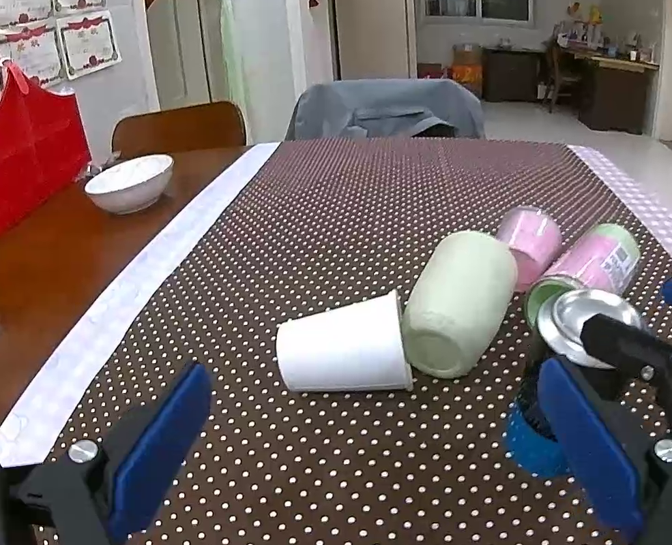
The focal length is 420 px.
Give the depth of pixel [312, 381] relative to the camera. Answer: 28.4cm.
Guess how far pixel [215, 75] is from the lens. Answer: 221.9cm.
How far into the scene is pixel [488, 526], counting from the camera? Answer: 20.2cm.
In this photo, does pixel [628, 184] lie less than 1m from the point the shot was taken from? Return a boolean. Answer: True
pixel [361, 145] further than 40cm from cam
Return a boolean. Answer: True
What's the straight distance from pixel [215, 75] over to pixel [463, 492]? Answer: 250.6cm.
